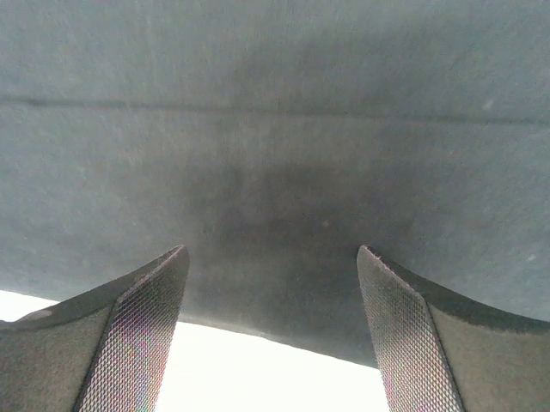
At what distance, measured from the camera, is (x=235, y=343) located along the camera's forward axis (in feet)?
0.622

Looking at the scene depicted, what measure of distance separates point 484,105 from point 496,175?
0.028 m

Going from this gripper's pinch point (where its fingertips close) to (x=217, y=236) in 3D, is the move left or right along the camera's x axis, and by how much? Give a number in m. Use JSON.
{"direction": "left", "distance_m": 0.027}

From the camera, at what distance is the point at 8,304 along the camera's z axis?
216 millimetres

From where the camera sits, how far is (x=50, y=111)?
16.0 cm

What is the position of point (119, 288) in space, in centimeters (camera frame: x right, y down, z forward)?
(-4.4, 2.2, 9.5)

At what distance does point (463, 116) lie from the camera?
126 mm

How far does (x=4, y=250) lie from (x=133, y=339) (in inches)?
6.40

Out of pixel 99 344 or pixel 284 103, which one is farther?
pixel 284 103

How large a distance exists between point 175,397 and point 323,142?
0.618 ft

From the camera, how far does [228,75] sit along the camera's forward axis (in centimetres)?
13.8

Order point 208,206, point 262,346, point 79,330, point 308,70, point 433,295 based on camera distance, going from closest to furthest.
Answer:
point 79,330 < point 433,295 < point 308,70 < point 208,206 < point 262,346

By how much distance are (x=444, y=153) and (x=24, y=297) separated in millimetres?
251

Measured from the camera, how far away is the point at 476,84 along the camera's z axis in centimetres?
12.1

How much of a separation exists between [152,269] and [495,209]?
13.4 cm

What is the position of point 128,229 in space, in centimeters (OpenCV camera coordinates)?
(-7.7, 1.0, 17.6)

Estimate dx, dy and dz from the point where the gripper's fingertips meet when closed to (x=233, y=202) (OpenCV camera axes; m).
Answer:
(-0.018, -0.022, 0.009)

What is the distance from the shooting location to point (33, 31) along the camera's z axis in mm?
147

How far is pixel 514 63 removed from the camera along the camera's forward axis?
117mm

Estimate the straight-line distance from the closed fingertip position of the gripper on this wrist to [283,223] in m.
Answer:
0.016

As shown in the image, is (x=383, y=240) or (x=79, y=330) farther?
(x=383, y=240)

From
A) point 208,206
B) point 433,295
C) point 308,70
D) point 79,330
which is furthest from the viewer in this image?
point 208,206

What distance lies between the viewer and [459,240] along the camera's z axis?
0.143 metres

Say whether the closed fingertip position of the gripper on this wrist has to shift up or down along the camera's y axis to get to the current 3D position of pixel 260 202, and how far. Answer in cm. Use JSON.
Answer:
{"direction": "up", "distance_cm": 2.2}

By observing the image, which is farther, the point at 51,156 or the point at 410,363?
the point at 51,156

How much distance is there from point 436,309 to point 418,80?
86 mm

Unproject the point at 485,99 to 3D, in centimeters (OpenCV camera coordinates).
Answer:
(7.7, -4.1, 12.3)
